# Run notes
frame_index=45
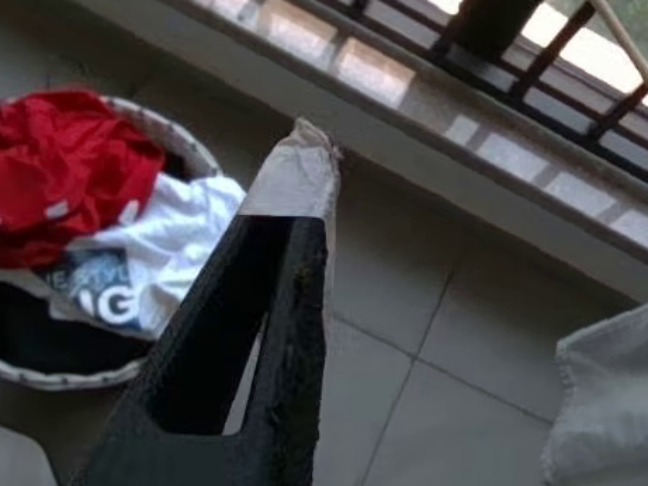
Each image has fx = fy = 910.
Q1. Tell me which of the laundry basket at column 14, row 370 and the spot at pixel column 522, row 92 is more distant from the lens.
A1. the spot at pixel column 522, row 92

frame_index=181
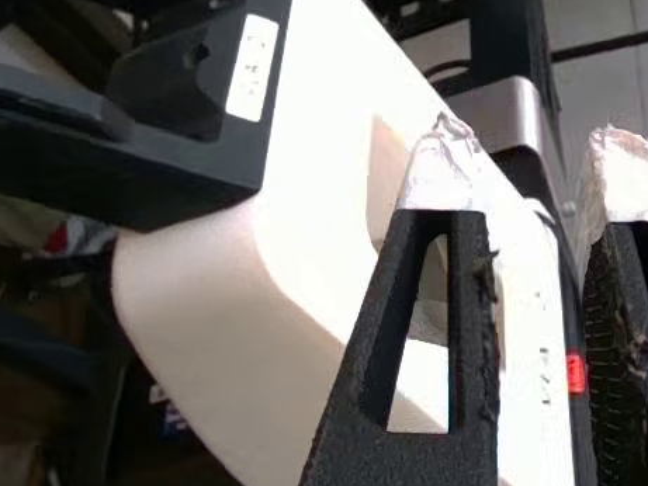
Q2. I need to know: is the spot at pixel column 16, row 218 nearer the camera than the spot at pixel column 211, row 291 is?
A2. Nope

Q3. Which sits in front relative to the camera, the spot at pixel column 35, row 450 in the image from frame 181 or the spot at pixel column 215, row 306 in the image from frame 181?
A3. The spot at pixel column 215, row 306 in the image from frame 181 is closer to the camera.

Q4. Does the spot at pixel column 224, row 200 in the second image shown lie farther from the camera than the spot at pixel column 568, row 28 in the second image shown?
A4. Nope

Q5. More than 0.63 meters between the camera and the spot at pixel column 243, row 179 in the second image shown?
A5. Nope

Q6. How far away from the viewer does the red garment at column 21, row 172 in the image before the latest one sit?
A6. Depth: 1.028 meters.

